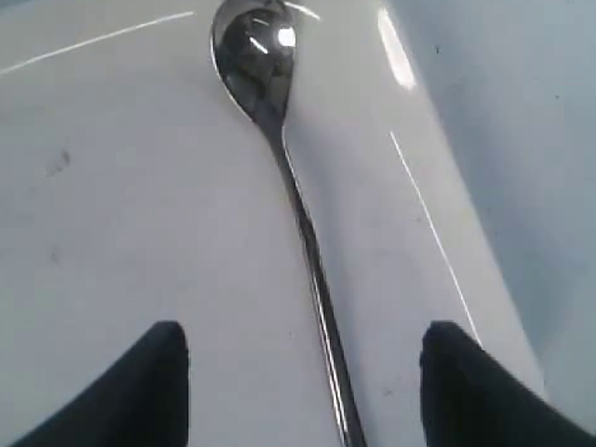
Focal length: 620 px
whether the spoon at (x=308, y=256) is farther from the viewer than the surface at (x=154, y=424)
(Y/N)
Y
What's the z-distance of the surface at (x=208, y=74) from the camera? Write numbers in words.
twenty-one centimetres
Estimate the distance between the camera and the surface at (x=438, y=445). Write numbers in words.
eleven centimetres
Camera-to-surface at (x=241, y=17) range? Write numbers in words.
twenty centimetres
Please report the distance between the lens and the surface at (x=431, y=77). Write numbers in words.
twenty-five centimetres
